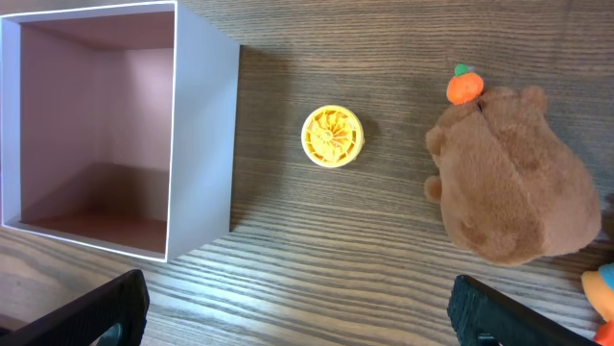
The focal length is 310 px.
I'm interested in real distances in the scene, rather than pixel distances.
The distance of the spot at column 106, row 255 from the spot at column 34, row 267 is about 0.128m.
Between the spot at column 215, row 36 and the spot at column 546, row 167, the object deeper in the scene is the spot at column 215, row 36.
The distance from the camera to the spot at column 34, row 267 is 0.407m.
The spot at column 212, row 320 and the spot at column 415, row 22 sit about 0.347m from each other.
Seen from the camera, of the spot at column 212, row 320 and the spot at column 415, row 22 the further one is the spot at column 212, row 320.
